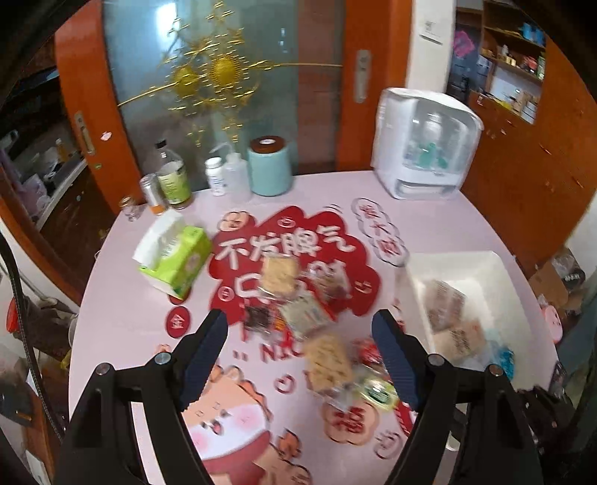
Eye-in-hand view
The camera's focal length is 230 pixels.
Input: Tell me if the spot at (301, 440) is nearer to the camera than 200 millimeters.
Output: no
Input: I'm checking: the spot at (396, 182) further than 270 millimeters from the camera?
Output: yes
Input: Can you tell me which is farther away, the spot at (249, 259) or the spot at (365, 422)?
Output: spot at (249, 259)
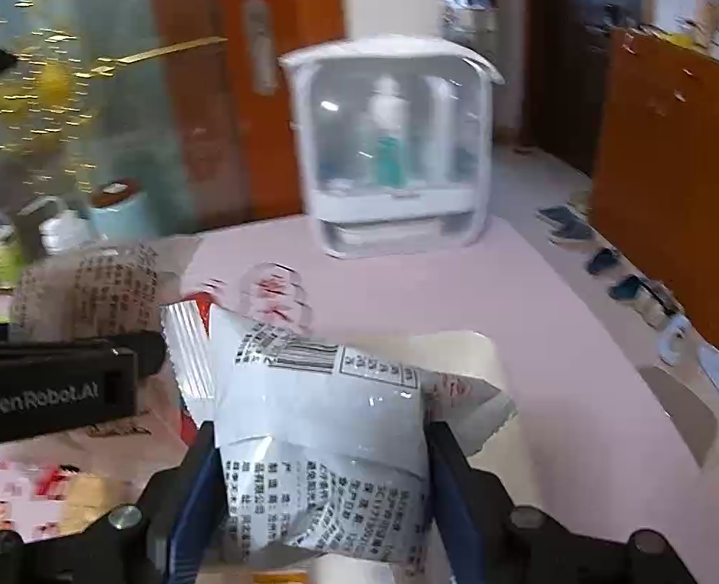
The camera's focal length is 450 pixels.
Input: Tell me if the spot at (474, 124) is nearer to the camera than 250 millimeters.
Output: no
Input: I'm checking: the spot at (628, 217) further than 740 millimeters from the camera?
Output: yes
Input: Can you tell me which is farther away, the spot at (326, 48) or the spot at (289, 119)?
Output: spot at (289, 119)
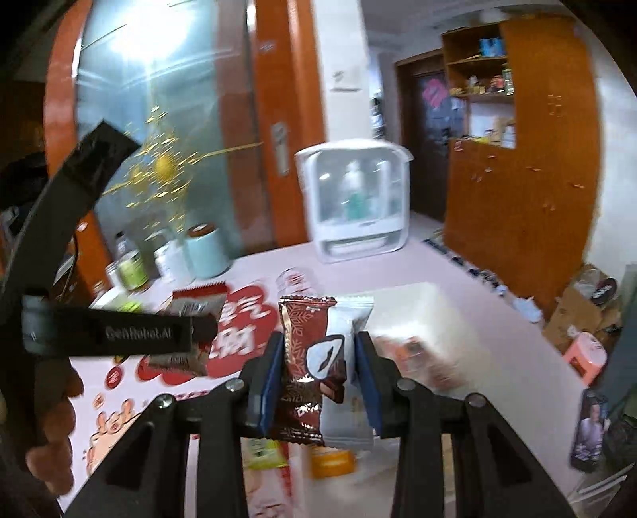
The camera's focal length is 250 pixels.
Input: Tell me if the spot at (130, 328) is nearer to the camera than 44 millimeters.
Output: no
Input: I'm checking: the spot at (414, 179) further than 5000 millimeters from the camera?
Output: no
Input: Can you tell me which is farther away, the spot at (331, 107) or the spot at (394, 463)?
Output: spot at (331, 107)
